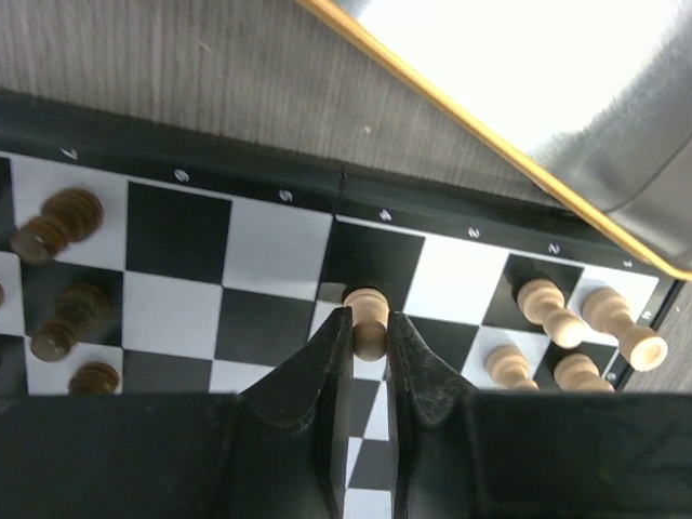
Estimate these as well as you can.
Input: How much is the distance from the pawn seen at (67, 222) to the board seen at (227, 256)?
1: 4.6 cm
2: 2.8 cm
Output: 1
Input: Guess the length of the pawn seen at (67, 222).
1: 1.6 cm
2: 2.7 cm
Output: 2
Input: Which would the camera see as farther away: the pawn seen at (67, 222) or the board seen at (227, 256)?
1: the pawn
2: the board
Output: 2
